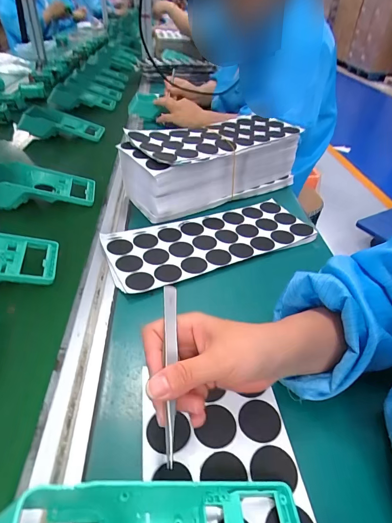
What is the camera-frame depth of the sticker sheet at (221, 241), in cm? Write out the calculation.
Edge pixels: (109, 269), (312, 226)
Real size across the view ≈ 30.2 cm
Size in pixels = √((312 − 109)² + (269 − 226)²) = 208 px
Focal length ≈ 320 px
Distance from the camera = focal length × real size ÷ size in pixels = 320 × 30.2 ÷ 208 = 46.5 cm
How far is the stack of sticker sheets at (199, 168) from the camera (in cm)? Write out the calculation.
Edge pixels: (120, 167), (297, 148)
Real size across the view ≈ 31.2 cm
Size in pixels = √((297 − 120)² + (167 − 148)²) = 178 px
Distance from the camera = focal length × real size ÷ size in pixels = 320 × 31.2 ÷ 178 = 56.1 cm
